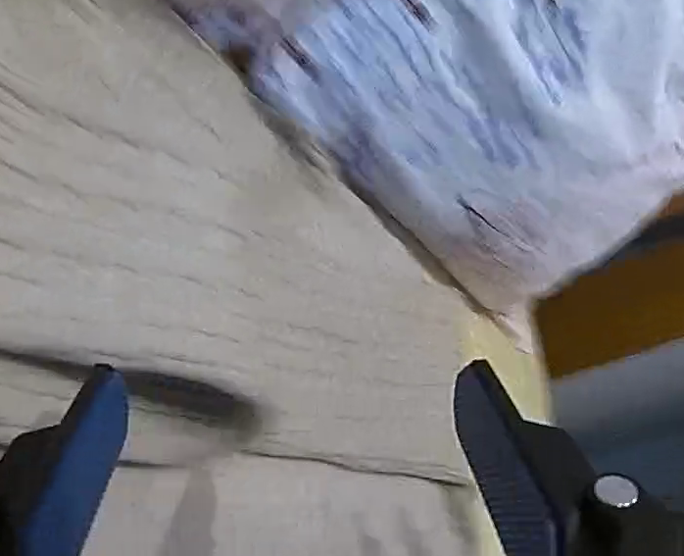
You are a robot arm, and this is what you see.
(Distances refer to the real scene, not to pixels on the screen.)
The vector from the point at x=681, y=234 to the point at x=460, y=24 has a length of 160.0 centimetres.
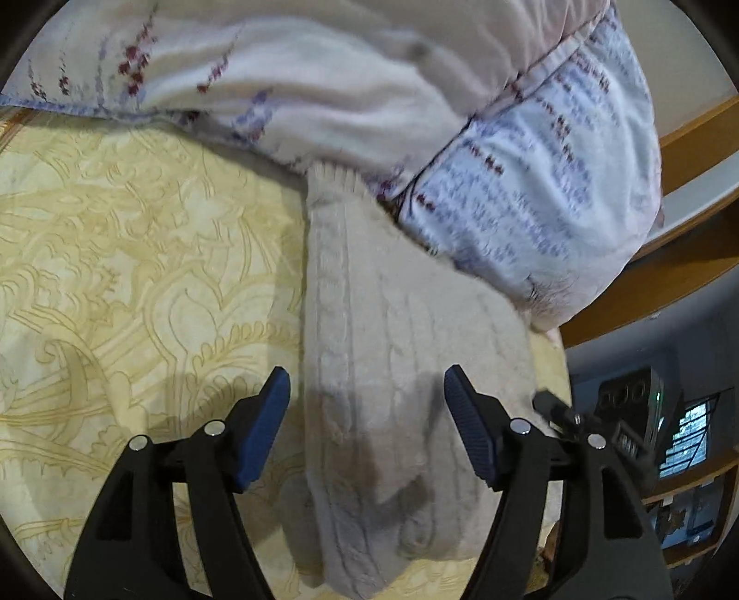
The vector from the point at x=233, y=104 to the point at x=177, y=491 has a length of 19.6 centimetres.
